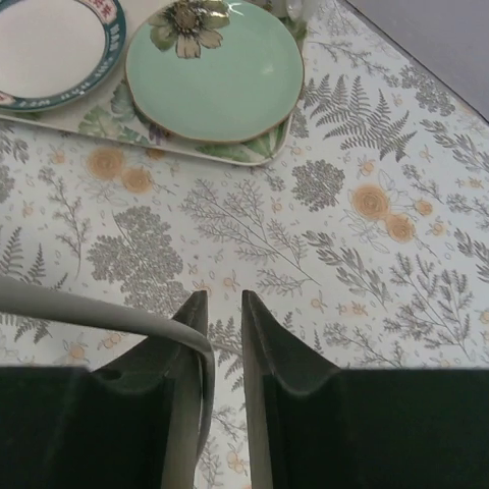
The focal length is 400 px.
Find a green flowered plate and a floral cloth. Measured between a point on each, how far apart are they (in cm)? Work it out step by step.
Green flowered plate: pixel (214, 68), depth ~ 45.6 cm
Floral cloth: pixel (391, 238), depth ~ 41.8 cm
Offset in the image plane ~ 27.1 cm
Depth offset = 45.6 - 41.8 = 3.8 cm
Straight-line distance = sqrt(offset in the image plane**2 + depth offset**2) = sqrt(27.1**2 + 3.8**2) = 27.4 cm
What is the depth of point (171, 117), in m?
0.43
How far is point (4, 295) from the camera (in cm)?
6.7
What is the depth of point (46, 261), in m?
0.40
